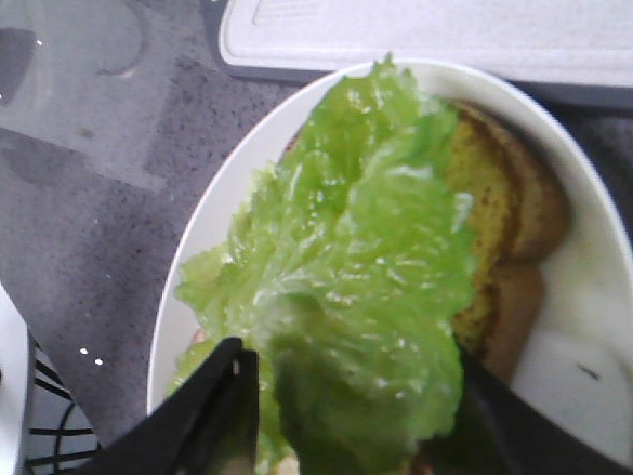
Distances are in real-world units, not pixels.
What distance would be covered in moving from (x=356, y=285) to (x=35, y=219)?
0.427m

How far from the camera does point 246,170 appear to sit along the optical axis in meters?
0.222

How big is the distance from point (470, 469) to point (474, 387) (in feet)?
0.041

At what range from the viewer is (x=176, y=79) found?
0.326m

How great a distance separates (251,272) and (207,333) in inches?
1.21

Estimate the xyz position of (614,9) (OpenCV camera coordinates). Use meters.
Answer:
(0.078, -0.060, 0.139)

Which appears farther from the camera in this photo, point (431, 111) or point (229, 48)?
point (229, 48)

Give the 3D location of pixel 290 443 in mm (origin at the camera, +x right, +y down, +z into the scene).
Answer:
(-5, 37, 98)

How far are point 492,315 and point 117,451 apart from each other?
8.7 centimetres

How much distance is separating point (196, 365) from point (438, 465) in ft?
0.297

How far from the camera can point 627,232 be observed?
13.0 centimetres

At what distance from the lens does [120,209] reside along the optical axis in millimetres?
339

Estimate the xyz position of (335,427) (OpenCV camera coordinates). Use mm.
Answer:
(3, 33, 92)

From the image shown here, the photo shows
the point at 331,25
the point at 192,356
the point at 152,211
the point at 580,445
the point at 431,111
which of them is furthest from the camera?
the point at 152,211

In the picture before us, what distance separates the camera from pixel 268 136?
0.211 metres

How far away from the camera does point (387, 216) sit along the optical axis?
98mm

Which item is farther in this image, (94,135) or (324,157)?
(94,135)

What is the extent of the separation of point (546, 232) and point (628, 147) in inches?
1.26

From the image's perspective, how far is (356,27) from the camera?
0.212 metres

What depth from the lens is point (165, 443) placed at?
0.075 meters

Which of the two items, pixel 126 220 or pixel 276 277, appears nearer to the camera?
pixel 276 277

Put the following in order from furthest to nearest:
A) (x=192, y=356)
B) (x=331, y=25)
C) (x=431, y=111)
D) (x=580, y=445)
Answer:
(x=331, y=25)
(x=192, y=356)
(x=431, y=111)
(x=580, y=445)

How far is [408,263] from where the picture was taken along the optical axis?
95 mm
